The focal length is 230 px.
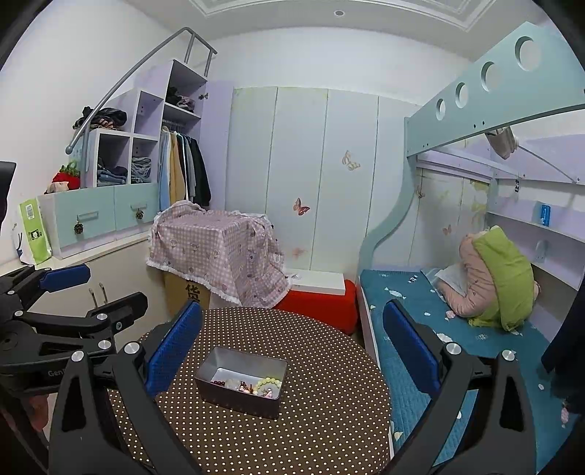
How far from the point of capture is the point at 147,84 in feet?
3.348

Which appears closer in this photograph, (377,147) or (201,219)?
(201,219)

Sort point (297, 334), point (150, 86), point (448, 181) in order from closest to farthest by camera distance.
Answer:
1. point (297, 334)
2. point (150, 86)
3. point (448, 181)

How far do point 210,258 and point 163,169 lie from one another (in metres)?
0.670

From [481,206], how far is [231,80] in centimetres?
239.6

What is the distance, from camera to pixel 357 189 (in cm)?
161.2

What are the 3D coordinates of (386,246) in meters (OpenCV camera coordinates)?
(0.736, 0.063, 1.656)

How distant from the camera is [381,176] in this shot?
155.4 centimetres

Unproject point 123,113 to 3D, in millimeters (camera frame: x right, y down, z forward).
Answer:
(-902, -668, 813)

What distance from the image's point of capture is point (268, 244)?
151.7 centimetres

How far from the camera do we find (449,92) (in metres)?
0.702

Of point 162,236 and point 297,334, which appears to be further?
point 162,236

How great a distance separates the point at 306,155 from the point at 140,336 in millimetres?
1666

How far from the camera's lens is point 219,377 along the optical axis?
1.194ft

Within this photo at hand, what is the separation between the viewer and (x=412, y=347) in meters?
0.079

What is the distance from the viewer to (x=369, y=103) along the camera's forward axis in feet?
4.720

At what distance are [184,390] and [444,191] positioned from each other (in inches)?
76.41

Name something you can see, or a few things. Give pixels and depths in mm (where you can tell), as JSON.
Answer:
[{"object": "round brown polka-dot table", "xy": [329, 402], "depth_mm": 327}, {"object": "pale green bead bracelet", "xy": [269, 384]}, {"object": "grey metal tin", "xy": [238, 396], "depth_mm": 277}]
